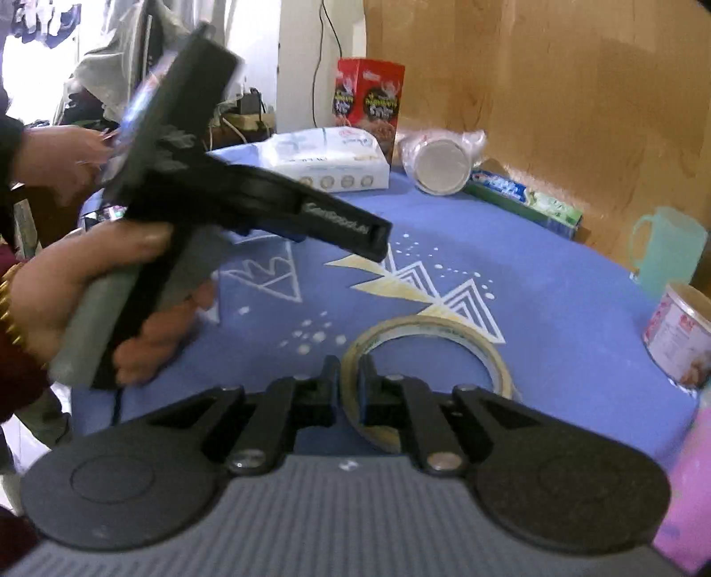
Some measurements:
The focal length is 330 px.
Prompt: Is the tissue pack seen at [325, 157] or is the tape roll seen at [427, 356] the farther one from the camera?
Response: tissue pack

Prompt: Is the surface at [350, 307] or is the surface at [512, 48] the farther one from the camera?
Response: surface at [512, 48]

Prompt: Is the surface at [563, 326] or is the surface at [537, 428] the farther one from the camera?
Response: surface at [563, 326]

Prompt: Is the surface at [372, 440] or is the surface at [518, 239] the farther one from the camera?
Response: surface at [518, 239]

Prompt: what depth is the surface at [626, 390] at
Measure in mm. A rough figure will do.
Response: 147

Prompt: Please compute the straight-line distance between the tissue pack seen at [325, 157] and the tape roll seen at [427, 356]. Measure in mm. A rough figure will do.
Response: 274

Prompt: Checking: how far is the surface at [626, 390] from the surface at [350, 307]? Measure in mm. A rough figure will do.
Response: 191

